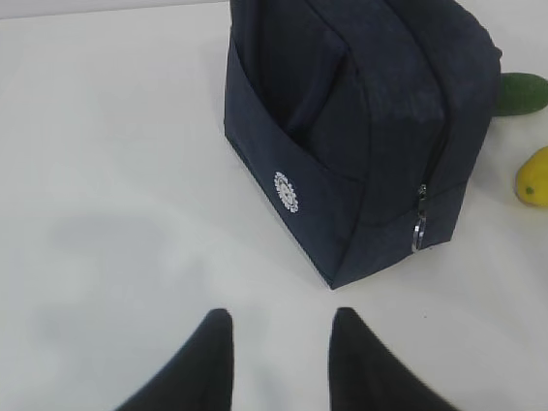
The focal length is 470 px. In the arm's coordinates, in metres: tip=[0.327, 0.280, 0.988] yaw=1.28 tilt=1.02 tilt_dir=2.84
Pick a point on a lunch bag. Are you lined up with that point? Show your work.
Lunch bag: at (369, 127)
Spot straight below the gripper: below the image
Gap right in the image ≈ 0.055 m
Gap up in the image ≈ 0.162 m
Image right, in the arm's axes = (cos(yaw), sin(yaw)) = (cos(1.28), sin(1.28)) = (0.287, 0.958)
Image up, in the arm's axes = (-sin(yaw), cos(yaw)) = (-0.958, 0.287)
Move = gap right × image right + gap up × image up = 0.055 × (0.287, 0.958) + 0.162 × (-0.958, 0.287) = (-0.139, 0.099) m
New position = tip + move = (0.327, 0.280) + (-0.139, 0.099) = (0.188, 0.379) m
Length of the move = √((-0.139)² + 0.099²) = 0.171 m
Lined up (within 0.02 m)? 0.171 ≥ 0.02, so no
